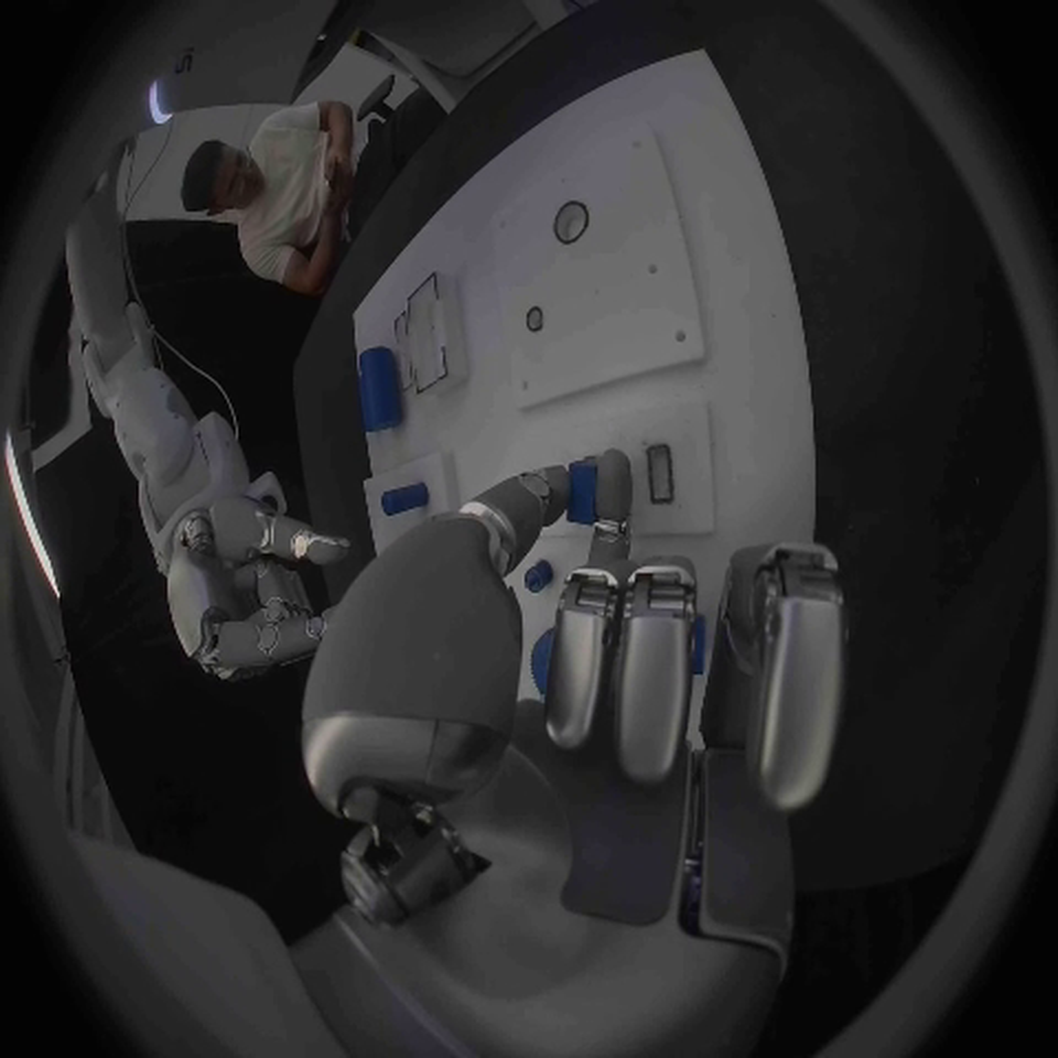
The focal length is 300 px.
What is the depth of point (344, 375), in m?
0.317
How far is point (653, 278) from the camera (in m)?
0.116
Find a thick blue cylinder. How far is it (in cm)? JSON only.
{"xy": [380, 380], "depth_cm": 22.6}
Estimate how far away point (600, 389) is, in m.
0.149
